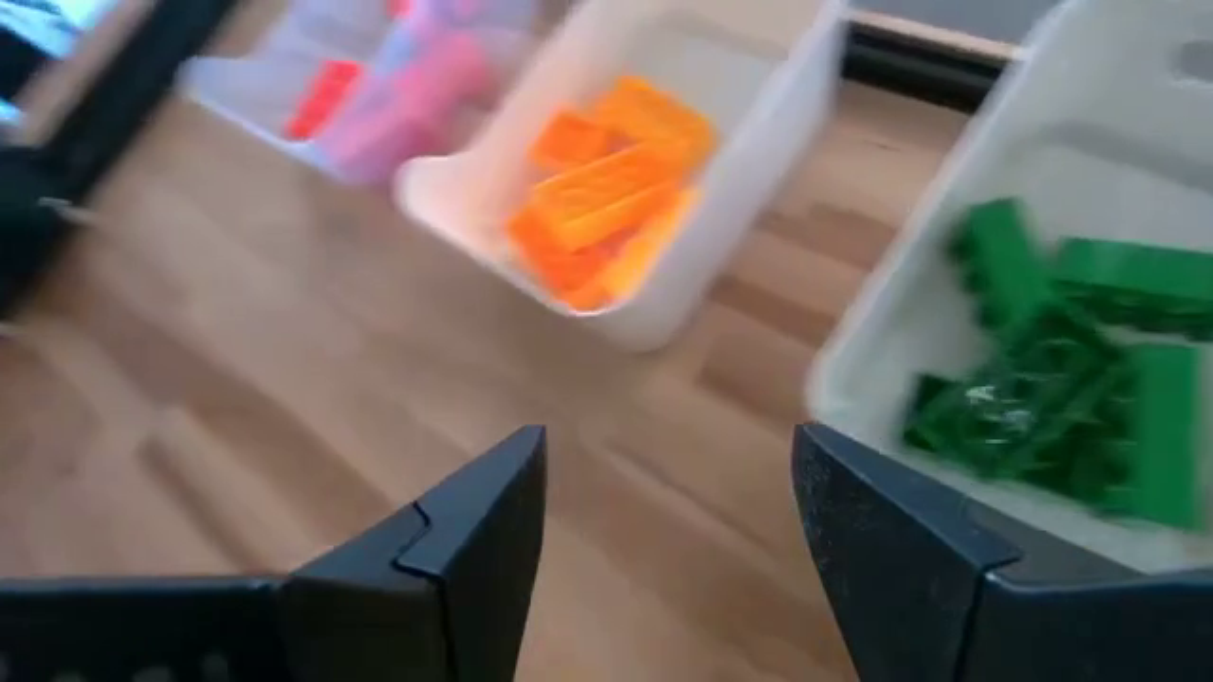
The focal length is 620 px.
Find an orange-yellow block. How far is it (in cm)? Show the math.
Pixel: (641, 112)
Edges: (608, 93), (709, 153)
Apparent size = √((709 − 608)² + (153 − 93)²) = 117 px
Physical size ≈ 6.6 cm
Depth = focal length × physical size ÷ apparent size = 620 × 6.6 ÷ 117 = 35.0 cm
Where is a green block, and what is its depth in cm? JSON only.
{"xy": [992, 247], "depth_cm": 24.8}
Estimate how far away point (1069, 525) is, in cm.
24.2
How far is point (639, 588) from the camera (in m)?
0.283
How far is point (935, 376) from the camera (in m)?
0.272
